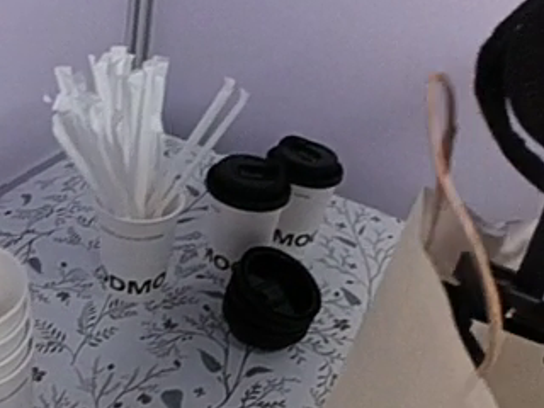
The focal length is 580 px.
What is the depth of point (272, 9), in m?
0.793
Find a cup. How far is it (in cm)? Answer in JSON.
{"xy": [133, 247], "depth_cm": 53.2}
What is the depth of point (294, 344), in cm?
56.8
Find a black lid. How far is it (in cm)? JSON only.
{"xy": [243, 182], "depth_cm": 56.6}
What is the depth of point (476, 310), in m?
0.233
